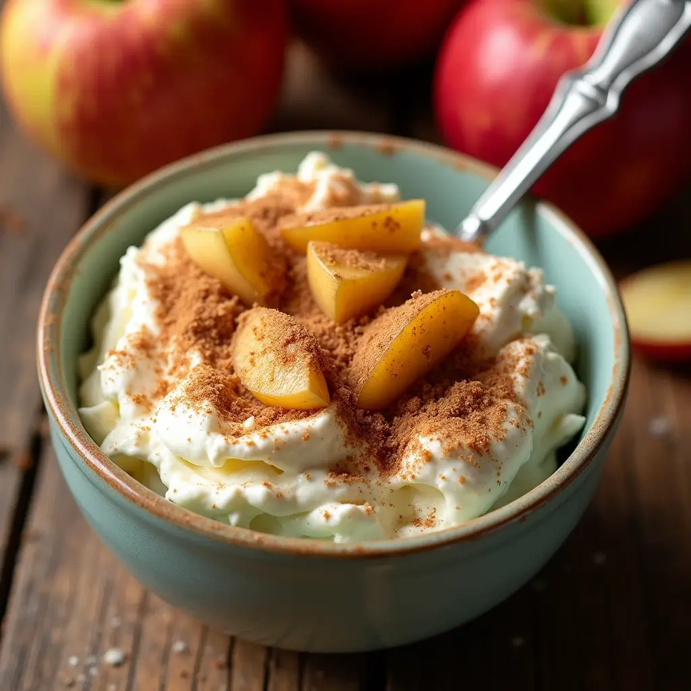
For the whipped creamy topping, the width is 111mm.
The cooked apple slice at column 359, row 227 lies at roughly 337mm from the camera.
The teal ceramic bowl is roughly 125mm across.
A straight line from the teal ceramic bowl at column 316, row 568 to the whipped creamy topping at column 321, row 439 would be 30mm long.
